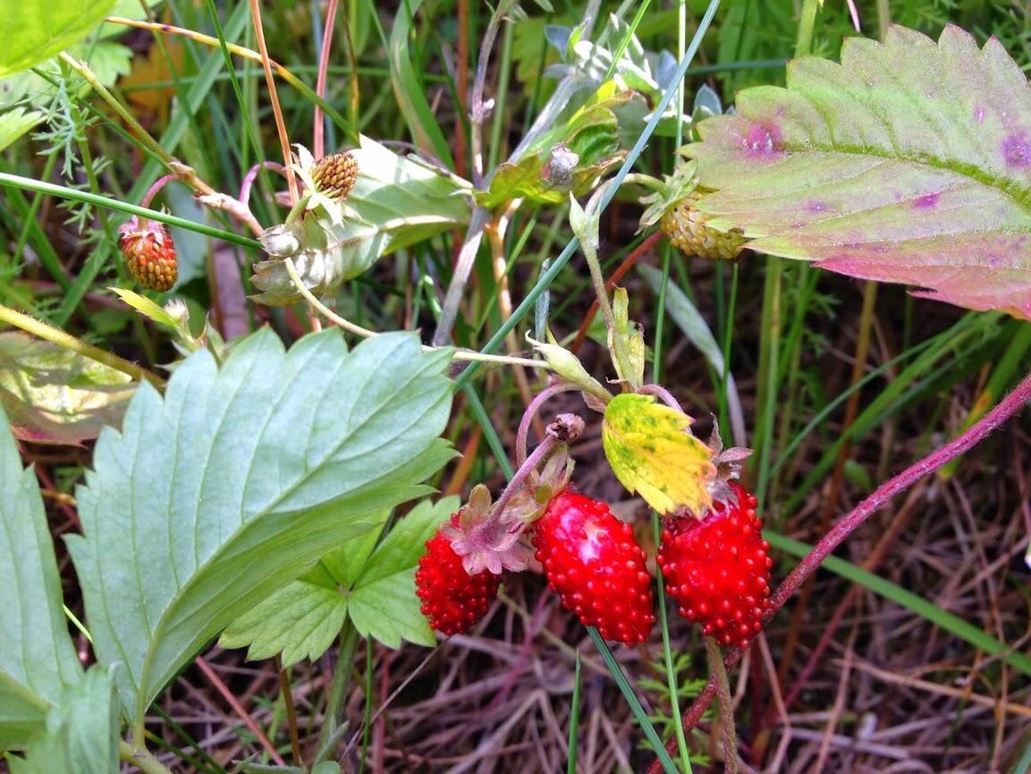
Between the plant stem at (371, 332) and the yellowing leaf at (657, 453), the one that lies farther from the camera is the plant stem.
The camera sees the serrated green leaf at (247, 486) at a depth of 15.9 cm.
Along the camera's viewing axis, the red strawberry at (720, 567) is 15.8 cm out.
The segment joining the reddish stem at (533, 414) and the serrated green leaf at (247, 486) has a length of 3.2 cm.
